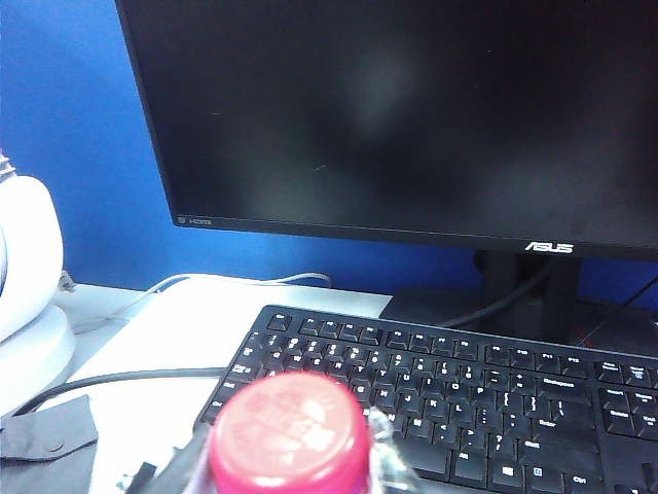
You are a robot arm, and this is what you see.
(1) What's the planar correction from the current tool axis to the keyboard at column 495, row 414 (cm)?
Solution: right by 12.4, down by 20.6
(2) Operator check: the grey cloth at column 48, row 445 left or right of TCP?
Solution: left
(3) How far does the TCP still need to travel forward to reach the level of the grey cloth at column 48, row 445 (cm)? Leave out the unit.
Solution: 16.0
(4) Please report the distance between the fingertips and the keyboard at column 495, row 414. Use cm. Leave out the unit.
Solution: 29.5
